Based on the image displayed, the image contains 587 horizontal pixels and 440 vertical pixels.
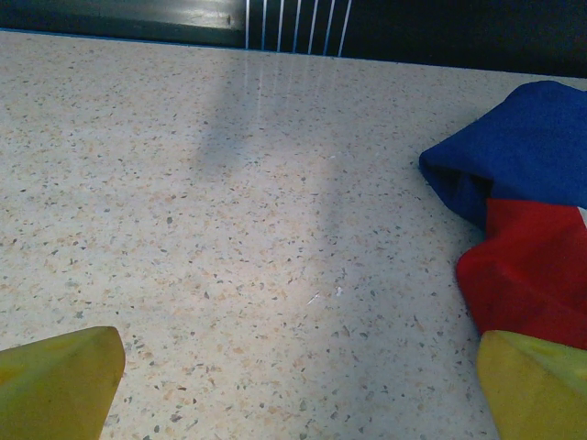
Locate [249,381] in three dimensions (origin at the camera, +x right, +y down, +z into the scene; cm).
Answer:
(-1.9, 7.2, 15.9)

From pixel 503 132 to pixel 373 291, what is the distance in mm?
143

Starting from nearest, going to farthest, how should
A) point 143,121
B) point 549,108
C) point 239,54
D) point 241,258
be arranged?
point 241,258 < point 549,108 < point 143,121 < point 239,54

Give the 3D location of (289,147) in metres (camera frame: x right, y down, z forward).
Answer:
(-0.003, -0.056, 0.277)

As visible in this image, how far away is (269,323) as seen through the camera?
0.179 m

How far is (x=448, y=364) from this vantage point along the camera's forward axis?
17.5 centimetres

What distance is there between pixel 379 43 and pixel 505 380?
42.4 centimetres

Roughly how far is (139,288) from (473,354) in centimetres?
17.4

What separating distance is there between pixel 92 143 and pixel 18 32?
210 mm

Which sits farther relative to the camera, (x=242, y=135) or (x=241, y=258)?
(x=242, y=135)

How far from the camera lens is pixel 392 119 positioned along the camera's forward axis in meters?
0.322

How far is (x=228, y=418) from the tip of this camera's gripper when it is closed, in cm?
7.9

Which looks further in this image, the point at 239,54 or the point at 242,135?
the point at 239,54

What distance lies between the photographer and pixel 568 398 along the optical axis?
2.52 inches

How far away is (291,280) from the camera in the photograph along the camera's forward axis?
0.197 metres

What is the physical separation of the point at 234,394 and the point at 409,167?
8.12 inches

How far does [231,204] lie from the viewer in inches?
9.00

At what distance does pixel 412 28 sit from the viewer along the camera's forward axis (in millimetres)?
413

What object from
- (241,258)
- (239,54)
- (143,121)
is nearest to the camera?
(241,258)

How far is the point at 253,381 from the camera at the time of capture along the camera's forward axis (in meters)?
0.159

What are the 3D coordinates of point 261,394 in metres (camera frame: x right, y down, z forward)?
(-0.014, 0.077, 0.156)

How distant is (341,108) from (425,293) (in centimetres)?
19.1

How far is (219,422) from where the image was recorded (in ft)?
0.481

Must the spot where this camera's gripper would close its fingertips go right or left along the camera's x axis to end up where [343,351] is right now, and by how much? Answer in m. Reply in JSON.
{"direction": "right", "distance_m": 0.023}

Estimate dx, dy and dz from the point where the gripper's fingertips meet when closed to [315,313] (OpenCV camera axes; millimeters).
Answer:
(10, 15, 92)

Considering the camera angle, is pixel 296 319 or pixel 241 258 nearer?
pixel 296 319

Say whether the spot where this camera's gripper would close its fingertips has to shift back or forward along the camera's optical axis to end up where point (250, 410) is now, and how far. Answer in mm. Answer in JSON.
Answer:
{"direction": "forward", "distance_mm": 58}
